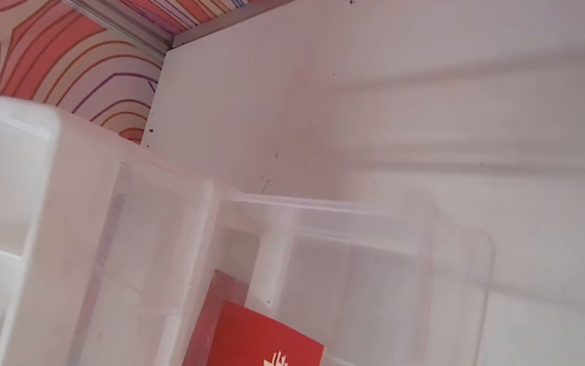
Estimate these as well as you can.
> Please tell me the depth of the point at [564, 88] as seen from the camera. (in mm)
286
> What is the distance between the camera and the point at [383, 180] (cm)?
35
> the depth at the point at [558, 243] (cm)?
26
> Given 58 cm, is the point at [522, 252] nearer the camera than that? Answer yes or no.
yes
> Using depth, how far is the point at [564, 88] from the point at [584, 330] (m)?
0.13
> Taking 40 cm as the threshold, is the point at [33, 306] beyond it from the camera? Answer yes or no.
no
